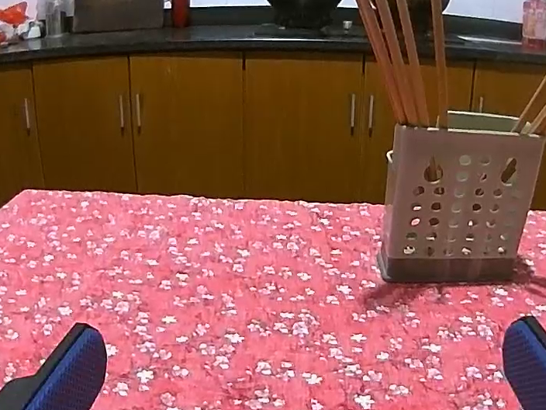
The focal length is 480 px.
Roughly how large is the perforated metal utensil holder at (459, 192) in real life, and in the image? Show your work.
Real size ≈ 15.5 cm
Edge pixels: (453, 281), (470, 113)
Size in pixels = √((470 − 453)² + (281 − 113)²) = 169 px
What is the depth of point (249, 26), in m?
1.85
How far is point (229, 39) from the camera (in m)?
1.46
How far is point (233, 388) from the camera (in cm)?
29.1
